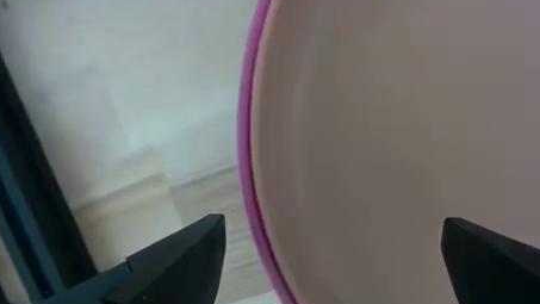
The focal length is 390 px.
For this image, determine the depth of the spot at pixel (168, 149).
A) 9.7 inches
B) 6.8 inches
B

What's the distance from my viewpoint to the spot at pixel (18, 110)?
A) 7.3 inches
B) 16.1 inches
A

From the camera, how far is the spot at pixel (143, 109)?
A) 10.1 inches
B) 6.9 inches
B

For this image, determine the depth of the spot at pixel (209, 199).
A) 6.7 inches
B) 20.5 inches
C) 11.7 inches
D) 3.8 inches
A

